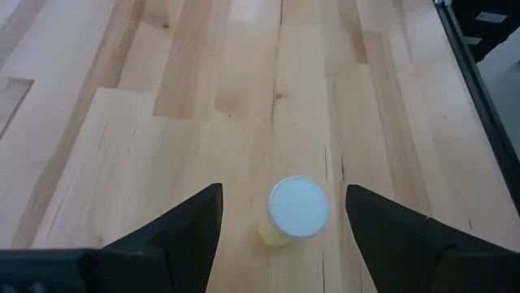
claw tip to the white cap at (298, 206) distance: 7 millimetres
